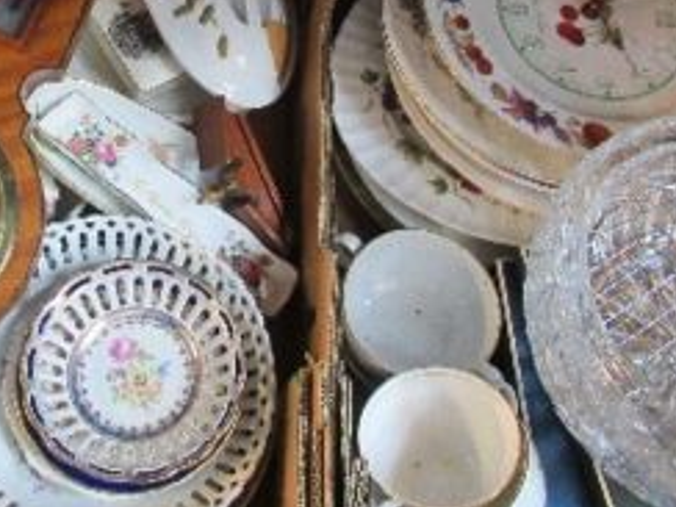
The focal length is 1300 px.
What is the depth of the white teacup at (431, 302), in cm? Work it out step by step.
Opposite edges: (340, 304), (500, 305)
Physical size ≈ 11.2 cm
Size in pixels = √((500 − 340)² + (305 − 304)²) = 160 px
Depth = focal length × physical size ÷ size in pixels = 1300 × 11.2 ÷ 160 = 91.0 cm
